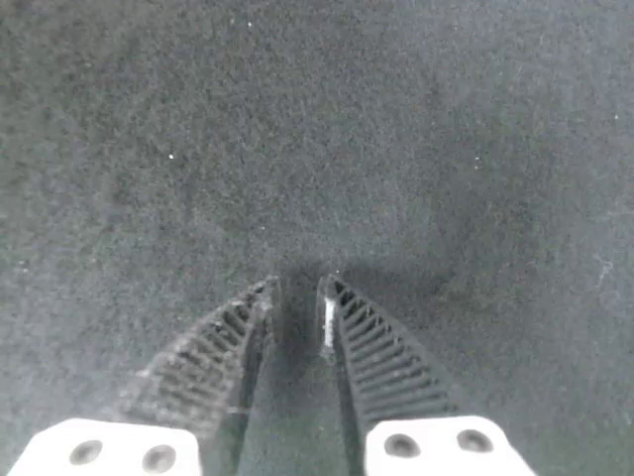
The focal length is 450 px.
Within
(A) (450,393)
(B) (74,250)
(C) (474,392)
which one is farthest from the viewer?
(C) (474,392)

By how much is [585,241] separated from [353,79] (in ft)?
0.34

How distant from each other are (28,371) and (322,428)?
3.41 inches

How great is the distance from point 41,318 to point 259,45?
0.10 metres

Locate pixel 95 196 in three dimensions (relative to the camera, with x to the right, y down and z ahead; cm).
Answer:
(-6.3, -1.0, 13.1)

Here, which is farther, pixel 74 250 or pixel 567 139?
pixel 567 139

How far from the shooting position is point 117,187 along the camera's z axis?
5.21 inches

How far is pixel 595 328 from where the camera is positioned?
6.45 inches

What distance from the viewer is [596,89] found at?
0.17 meters

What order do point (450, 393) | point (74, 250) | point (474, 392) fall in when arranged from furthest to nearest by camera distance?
1. point (474, 392)
2. point (74, 250)
3. point (450, 393)

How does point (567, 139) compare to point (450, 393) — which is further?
point (567, 139)

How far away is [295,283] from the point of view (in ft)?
0.46

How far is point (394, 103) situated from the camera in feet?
0.50

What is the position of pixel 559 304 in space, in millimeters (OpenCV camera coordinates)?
(88, 27, 161)

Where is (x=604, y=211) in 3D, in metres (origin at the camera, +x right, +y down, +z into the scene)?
(0.108, -0.007, 0.167)

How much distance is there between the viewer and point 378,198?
0.15 meters

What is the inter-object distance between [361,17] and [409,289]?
0.301ft

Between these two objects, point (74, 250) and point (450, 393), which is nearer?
point (450, 393)

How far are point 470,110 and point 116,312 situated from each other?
0.434 feet

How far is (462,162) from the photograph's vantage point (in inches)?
6.14

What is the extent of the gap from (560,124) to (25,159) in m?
0.18

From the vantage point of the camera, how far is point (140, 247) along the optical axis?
13.3 centimetres

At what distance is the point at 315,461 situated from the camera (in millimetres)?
140
